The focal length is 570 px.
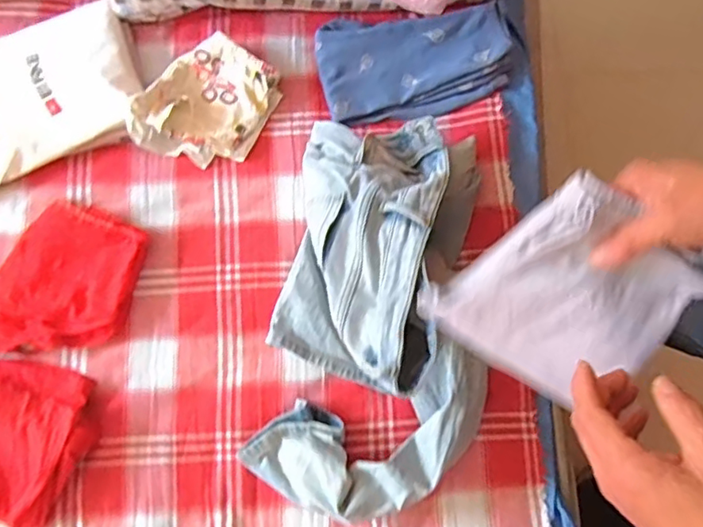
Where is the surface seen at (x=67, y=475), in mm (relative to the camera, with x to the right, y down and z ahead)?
(-334, 248, 669)

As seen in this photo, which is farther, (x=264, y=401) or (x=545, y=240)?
(x=264, y=401)

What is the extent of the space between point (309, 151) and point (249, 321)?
230 millimetres

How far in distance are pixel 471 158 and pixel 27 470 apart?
656 mm

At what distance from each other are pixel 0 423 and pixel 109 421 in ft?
0.407

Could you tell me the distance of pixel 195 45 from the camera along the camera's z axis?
2.654ft

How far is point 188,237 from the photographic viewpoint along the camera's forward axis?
763 mm

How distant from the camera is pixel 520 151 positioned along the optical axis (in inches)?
31.59

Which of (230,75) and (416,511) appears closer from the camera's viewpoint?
(416,511)

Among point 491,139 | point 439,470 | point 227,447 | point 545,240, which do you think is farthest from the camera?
point 491,139

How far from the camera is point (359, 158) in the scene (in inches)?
25.97

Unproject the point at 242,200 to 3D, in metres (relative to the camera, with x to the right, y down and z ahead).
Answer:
(-0.147, -0.085, 0.771)

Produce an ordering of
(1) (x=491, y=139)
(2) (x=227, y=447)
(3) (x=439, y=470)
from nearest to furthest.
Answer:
(3) (x=439, y=470) → (2) (x=227, y=447) → (1) (x=491, y=139)

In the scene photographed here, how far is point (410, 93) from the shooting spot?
796 mm

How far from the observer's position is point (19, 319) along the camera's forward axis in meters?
0.704

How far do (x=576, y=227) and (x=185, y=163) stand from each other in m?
0.543

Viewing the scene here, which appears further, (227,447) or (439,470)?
(227,447)

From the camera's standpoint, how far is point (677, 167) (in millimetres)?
396

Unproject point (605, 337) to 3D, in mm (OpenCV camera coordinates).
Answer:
(198, 58, 450)

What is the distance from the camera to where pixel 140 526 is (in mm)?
679

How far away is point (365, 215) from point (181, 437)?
36.1 centimetres

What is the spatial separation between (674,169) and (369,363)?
0.323 m

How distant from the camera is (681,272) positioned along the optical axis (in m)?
0.424
